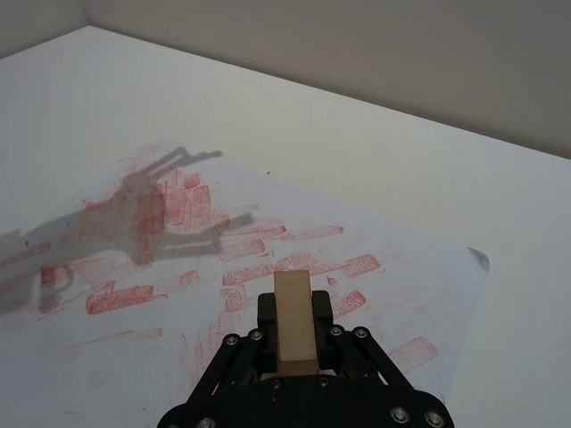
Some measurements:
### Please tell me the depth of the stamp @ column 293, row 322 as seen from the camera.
16.0 centimetres

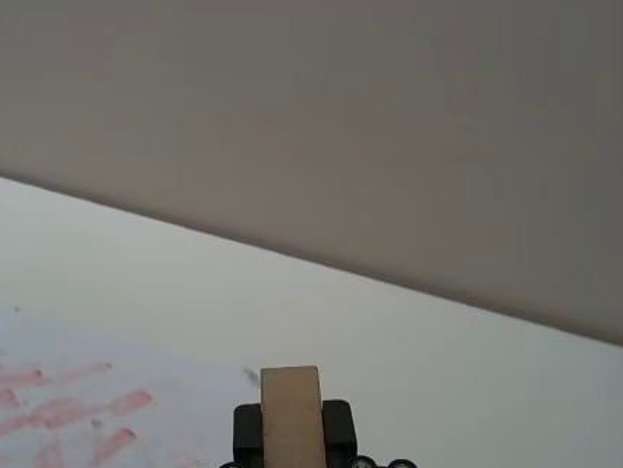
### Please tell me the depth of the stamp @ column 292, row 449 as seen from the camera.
15.7 centimetres

